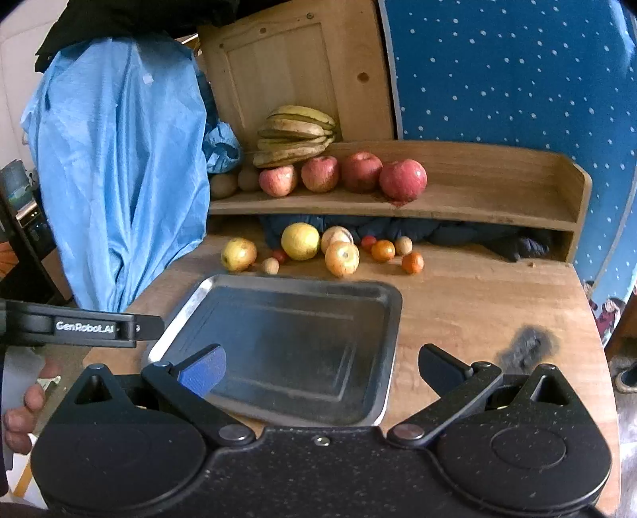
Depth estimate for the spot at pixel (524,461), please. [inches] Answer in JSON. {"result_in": 1.5}
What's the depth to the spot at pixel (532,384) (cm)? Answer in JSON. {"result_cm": 6.7}
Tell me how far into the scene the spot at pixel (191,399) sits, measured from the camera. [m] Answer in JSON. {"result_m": 0.066}
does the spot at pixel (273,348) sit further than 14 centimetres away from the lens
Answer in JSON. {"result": true}
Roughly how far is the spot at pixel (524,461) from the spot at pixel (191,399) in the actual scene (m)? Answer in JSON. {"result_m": 0.078}
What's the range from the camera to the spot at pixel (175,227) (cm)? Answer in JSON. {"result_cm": 48.4}
